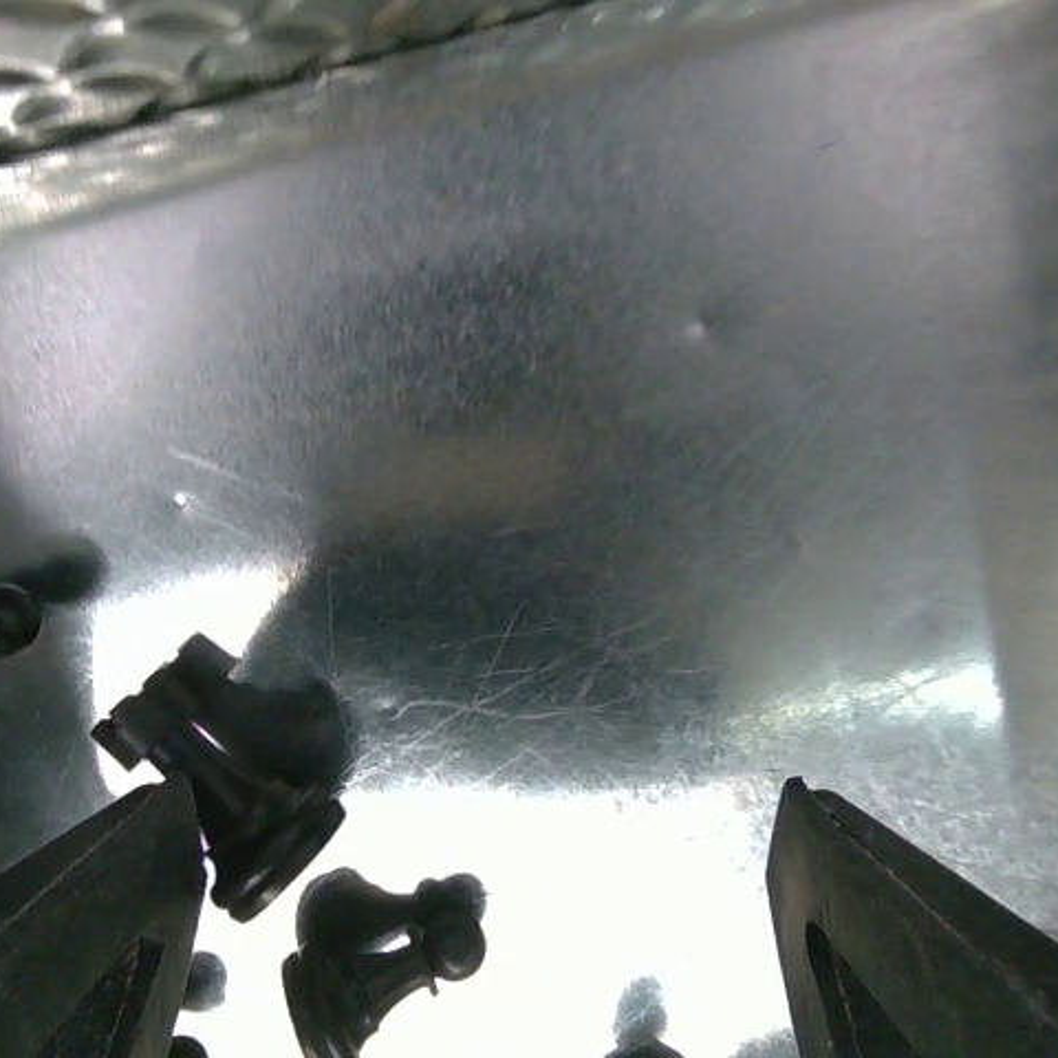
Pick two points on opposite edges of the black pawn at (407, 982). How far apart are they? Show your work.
Actual size ≈ 2.4 cm
Opposite edges: (289, 1011), (482, 964)
Apparent size = √((482 − 289)² + (1011 − 964)²) = 199 px
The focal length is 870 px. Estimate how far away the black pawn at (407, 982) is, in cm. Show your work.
Distance from the camera = focal length × actual size / apparent size = 870 × 2.4 / 199 = 10.5 cm
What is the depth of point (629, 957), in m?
0.117
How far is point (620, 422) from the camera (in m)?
0.105
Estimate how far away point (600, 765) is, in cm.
11.2
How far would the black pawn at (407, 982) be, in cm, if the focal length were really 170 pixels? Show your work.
Distance from the camera = focal length × actual size / apparent size = 170 × 2.4 / 199 = 2.1 cm
